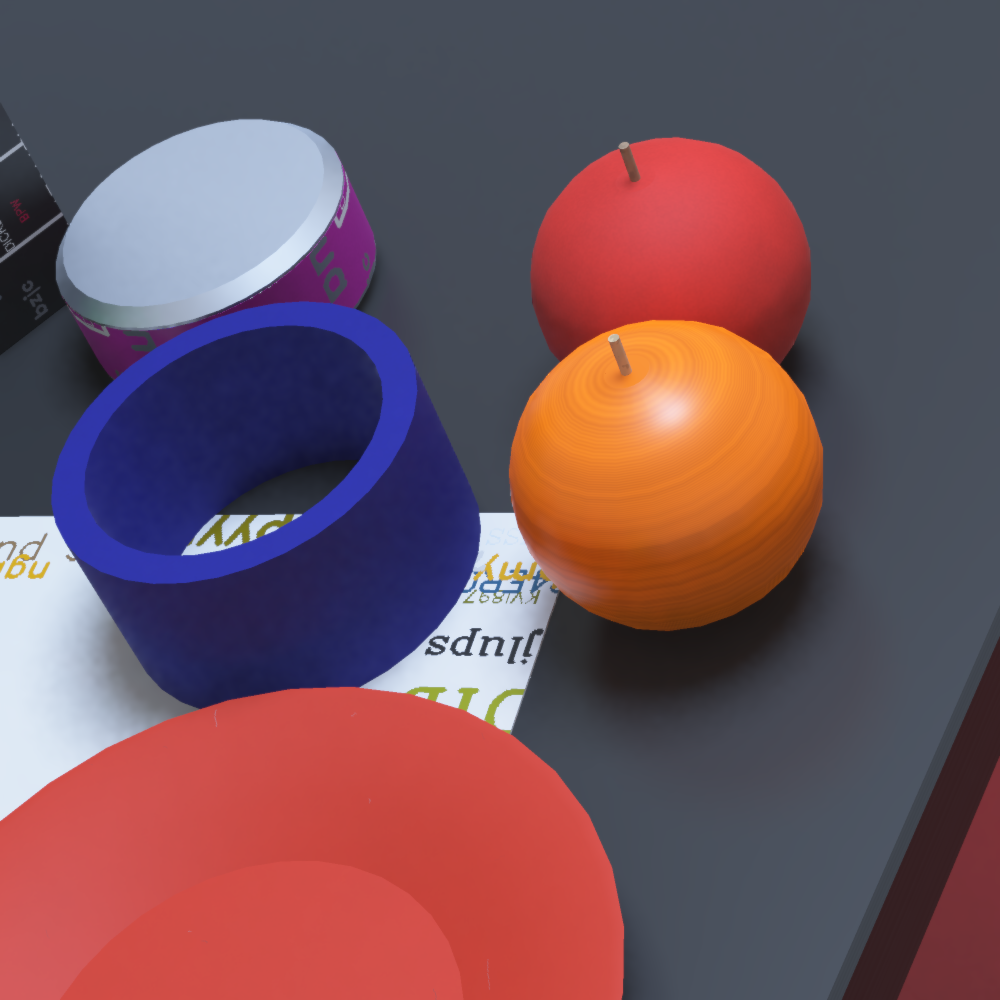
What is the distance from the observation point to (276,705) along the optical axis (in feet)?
1.953

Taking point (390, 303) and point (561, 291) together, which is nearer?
point (561, 291)

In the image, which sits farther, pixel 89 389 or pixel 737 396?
pixel 89 389

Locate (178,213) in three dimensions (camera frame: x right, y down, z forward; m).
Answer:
(-0.088, -0.079, 0.715)

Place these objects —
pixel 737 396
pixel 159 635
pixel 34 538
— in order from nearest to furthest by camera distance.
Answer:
pixel 737 396 → pixel 159 635 → pixel 34 538

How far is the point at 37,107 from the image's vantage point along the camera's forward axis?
2.774 ft

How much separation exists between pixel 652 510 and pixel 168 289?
0.193m

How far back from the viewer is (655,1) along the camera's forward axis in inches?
30.59

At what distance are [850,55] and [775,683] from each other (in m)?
0.227

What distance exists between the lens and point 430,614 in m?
0.618

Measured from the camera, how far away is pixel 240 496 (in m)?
0.679

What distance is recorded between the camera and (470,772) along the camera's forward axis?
56.6cm

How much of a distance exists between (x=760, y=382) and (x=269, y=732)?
137 millimetres

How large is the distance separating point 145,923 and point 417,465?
0.397 ft

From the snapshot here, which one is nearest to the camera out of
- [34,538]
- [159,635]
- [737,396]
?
[737,396]

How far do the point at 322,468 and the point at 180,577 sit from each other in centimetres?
9.5

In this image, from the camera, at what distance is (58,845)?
59.1 centimetres

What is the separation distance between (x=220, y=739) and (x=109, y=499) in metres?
0.076

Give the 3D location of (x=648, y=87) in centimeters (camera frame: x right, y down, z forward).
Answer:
(4.3, -11.8, 74.8)

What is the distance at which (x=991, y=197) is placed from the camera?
0.668 meters

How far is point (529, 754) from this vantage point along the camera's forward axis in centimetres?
56.0

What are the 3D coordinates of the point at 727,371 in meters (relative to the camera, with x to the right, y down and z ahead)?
(0.049, -0.028, 0.563)
